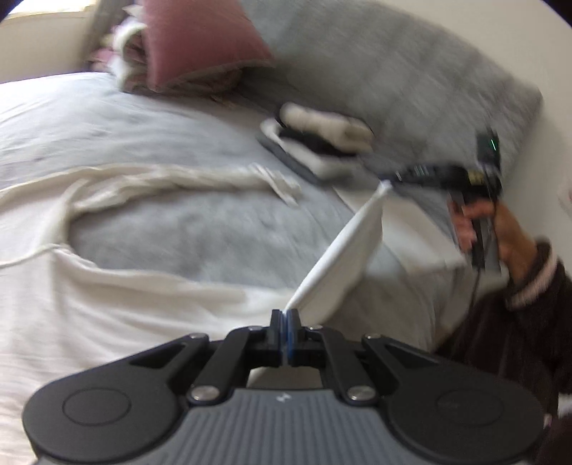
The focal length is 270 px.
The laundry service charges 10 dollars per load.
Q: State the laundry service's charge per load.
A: 10 dollars
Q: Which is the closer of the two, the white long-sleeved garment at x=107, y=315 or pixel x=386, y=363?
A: pixel x=386, y=363
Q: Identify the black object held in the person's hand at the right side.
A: It is a black handheld gripper tool.
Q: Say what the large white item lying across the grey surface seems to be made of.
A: It seems to be made of soft fabric.
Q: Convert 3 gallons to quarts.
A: 12 quarts
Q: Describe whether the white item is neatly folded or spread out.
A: It is spread out, with one part pulled up into the air.
